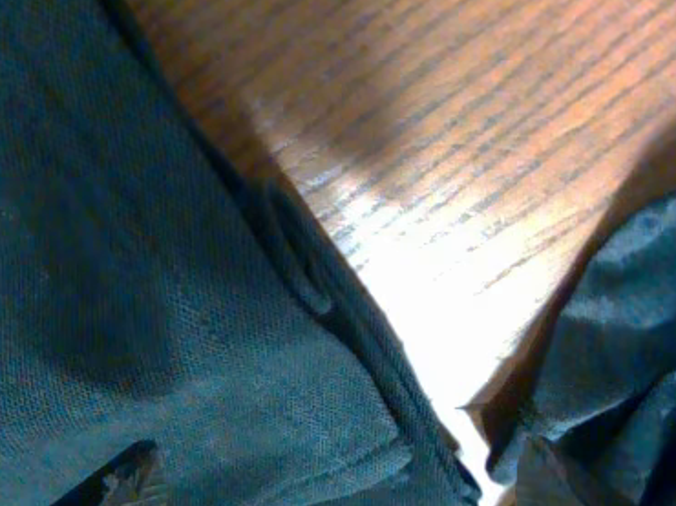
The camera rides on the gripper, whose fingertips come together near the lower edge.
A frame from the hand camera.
Lining up the fingers on the dark cloth located at (52,298) means moving them 58 mm left and 16 mm up.
